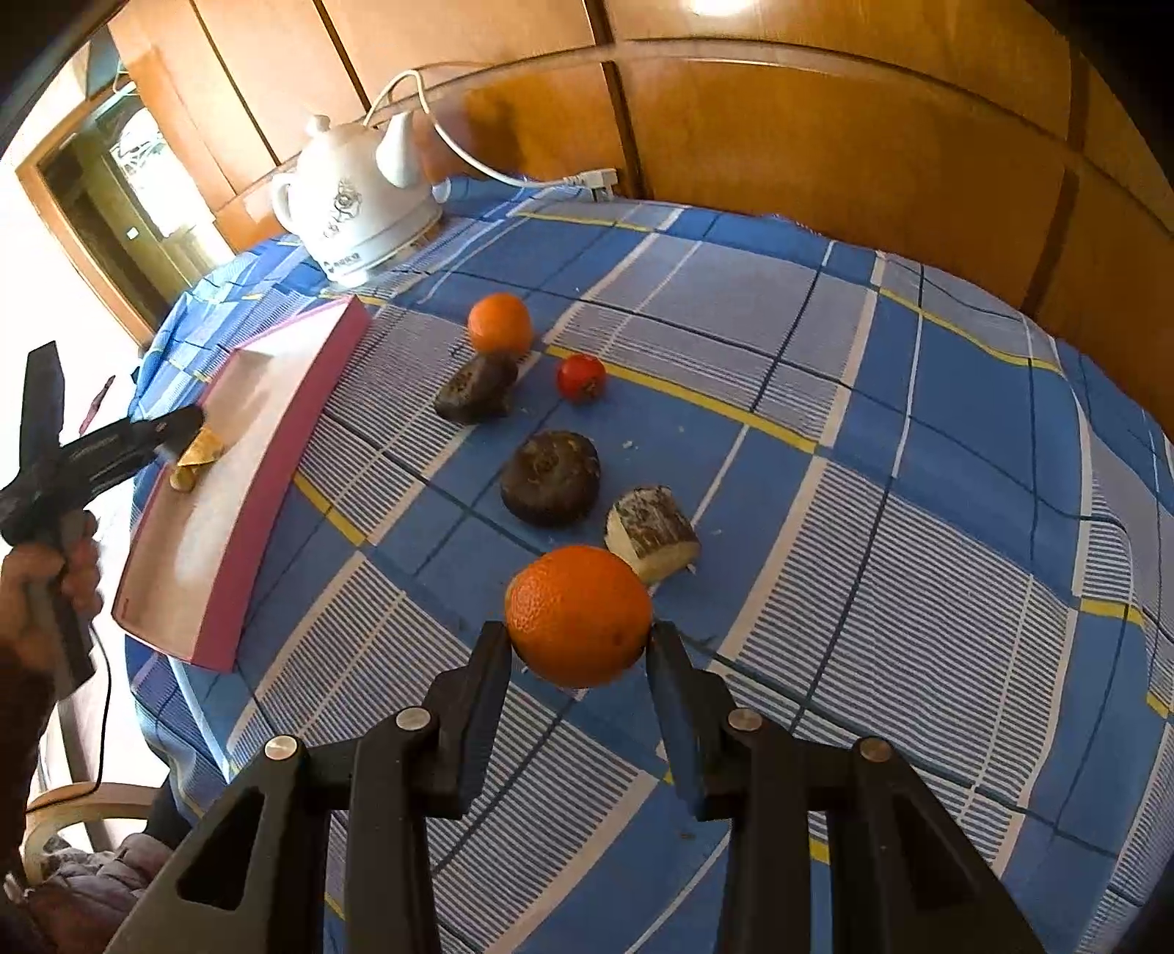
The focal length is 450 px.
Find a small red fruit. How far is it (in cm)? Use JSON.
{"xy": [580, 372], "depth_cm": 21.8}
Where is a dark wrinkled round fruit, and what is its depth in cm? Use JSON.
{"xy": [552, 475], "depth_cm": 18.8}
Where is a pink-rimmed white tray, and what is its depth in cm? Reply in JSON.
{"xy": [197, 548], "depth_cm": 24.8}
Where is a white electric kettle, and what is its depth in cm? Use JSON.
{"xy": [352, 220], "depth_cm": 32.1}
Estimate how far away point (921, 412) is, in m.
0.18
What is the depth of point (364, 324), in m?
0.32
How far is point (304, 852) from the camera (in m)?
0.05
